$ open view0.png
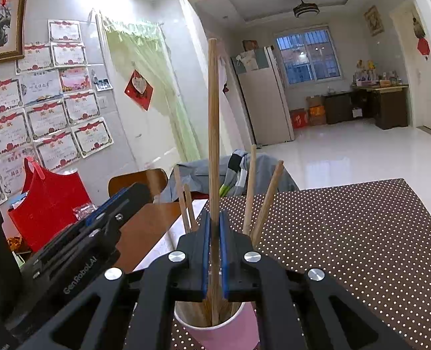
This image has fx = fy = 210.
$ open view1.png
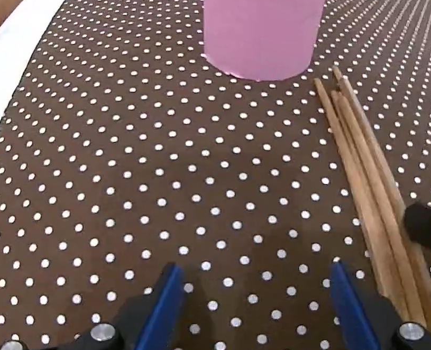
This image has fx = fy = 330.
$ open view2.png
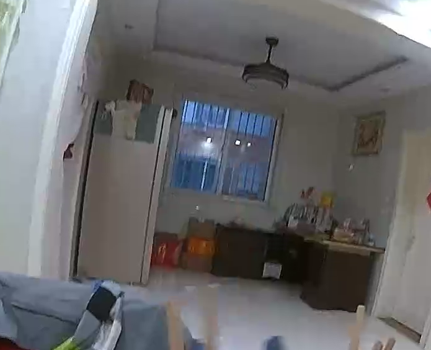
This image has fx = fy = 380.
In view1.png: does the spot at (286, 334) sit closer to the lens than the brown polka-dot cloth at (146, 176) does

Yep.

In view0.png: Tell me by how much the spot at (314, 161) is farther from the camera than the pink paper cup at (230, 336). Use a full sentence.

The distance from the camera to the spot at (314, 161) exceeds that to the pink paper cup at (230, 336) by 7.3 feet.

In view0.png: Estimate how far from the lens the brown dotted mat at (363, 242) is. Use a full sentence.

The scene depth at the brown dotted mat at (363, 242) is 0.9 feet.

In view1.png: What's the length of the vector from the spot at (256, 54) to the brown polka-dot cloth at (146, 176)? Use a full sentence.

The distance of the spot at (256, 54) from the brown polka-dot cloth at (146, 176) is about 0.3 feet.

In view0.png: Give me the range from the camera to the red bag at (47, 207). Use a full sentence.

Measured from the camera, the red bag at (47, 207) is 2.1 feet away.

